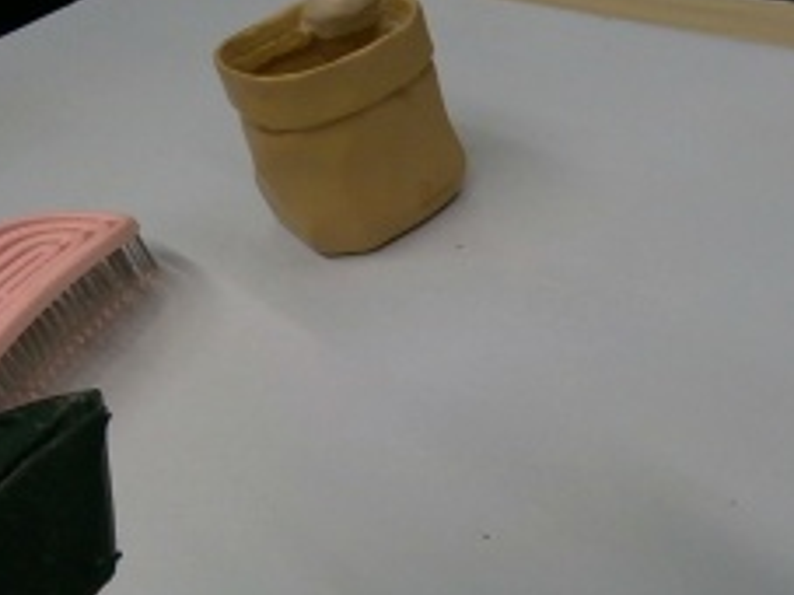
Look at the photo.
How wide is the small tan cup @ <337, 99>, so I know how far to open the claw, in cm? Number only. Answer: 7.4
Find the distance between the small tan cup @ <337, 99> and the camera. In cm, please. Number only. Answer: 25.7
